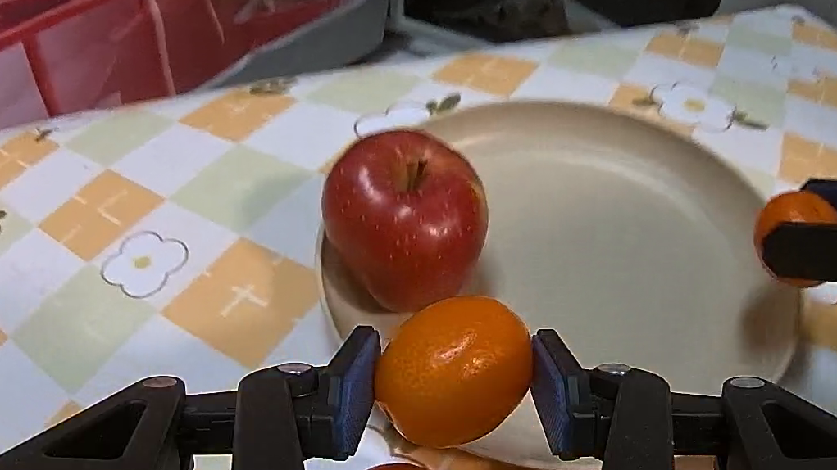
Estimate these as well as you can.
Operator: Is the oval orange at pixel [454, 383] a place that the red apple at pixel [405, 230] reaches by moving closer to the camera or farther from the camera?
Robot: closer
Operator: To get the beige plate at pixel [637, 218] over to the oval orange at pixel [454, 383], would it have to go right or left in the image?
Robot: left
Operator: The beige plate at pixel [637, 218] stays put; to reach it, must the oval orange at pixel [454, 383] move farther from the camera or closer to it?
Robot: farther
Operator: in the photo, does the red apple at pixel [405, 230] have to go down or up to get to the oval orange at pixel [454, 383]?
Robot: down
Operator: Which way must the beige plate at pixel [637, 218] move to reach the red apple at pixel [405, 230], left or right?
Robot: left
